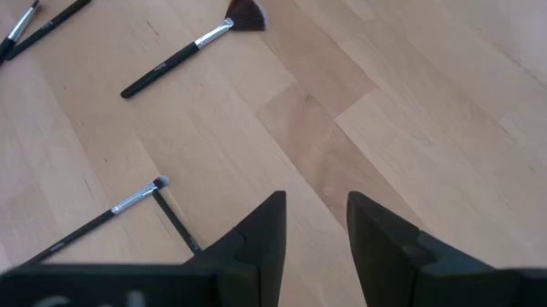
> Moving from the slim black makeup brush at <27, 17> to the thin brush at <160, 182>, does the horizontal pixel coordinate increase?
yes
> If every pixel's y is replaced by the image height minus y, which side of the thin brush at <160, 182> does the slim black makeup brush at <27, 17> land on, right or left?
left
